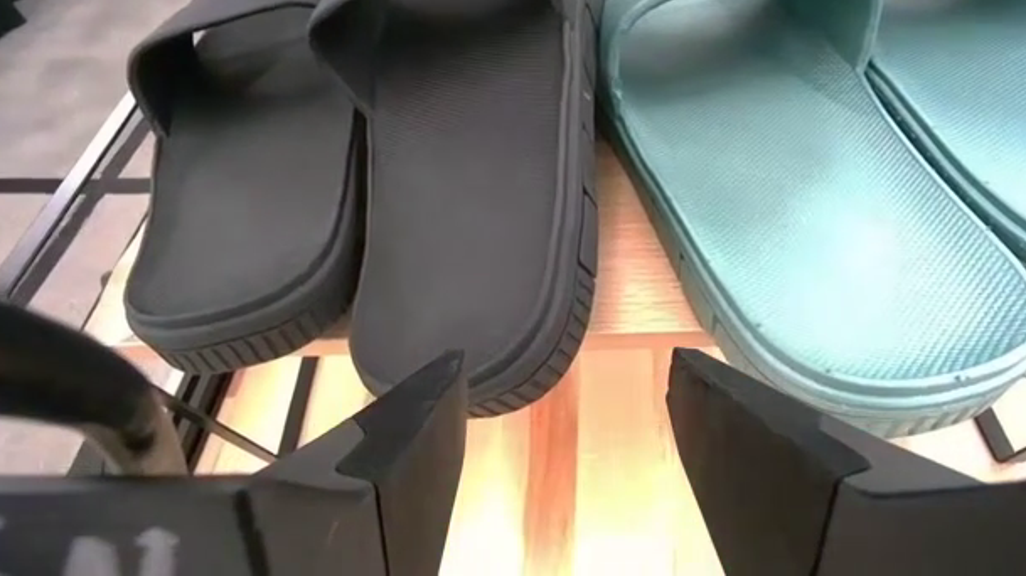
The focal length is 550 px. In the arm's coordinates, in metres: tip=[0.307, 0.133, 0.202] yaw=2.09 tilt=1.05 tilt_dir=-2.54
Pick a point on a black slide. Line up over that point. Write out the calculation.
Black slide: at (241, 282)
Where the gripper would land: (580, 445)
Gap right in the picture ~ -0.107 m
Gap up in the picture ~ 0.057 m
Picture right, in the arm's axes = (cos(yaw), sin(yaw)) = (cos(2.09), sin(2.09)) = (-0.496, 0.868)
Picture up, in the arm's axes = (-sin(yaw), cos(yaw)) = (-0.868, -0.496)
Move = gap right * picture right + gap up * picture up = -0.107 * (-0.496, 0.868) + 0.057 * (-0.868, -0.496) = (0.004, -0.121) m
Goal = tip + move = (0.307, 0.133) + (0.004, -0.121) = (0.311, 0.012) m
Distance to move = sqrt(0.004**2 + (-0.121)**2) = 0.121 m
Lined up before the move (within 0.02 m)? 0.121 >= 0.02, so no
